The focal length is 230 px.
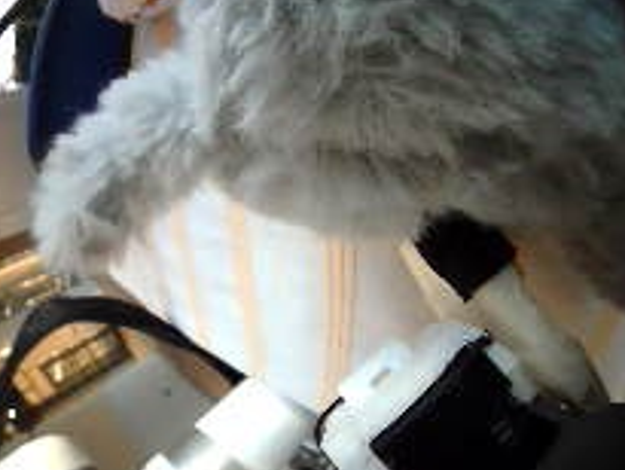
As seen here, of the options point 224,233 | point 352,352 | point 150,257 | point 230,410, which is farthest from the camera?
point 150,257

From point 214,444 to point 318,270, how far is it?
181mm

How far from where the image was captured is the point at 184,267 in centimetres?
17.8

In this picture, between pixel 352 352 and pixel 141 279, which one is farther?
pixel 141 279

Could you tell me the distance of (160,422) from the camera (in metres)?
2.117

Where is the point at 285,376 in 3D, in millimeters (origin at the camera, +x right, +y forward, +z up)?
(-18, 151, -104)

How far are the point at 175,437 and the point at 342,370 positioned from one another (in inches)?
141.72

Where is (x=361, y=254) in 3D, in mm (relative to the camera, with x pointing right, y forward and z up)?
(21, 97, -8)

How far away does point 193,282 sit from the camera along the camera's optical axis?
0.177 m

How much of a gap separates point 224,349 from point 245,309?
2.90 inches

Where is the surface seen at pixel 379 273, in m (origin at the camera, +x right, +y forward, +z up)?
(0.028, 0.095, -0.016)

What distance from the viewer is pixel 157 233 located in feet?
0.624

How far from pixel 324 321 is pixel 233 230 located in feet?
0.244

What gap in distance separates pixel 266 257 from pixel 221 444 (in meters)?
0.171

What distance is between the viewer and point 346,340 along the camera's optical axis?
11.3cm

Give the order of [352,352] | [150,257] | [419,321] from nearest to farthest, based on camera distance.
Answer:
[419,321] → [352,352] → [150,257]

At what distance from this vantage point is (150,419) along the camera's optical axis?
83.47 inches

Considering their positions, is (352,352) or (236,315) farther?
(236,315)

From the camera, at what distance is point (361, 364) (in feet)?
0.370

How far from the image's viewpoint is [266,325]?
0.468 feet

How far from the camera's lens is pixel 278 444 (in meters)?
0.161

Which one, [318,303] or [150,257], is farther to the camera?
[150,257]
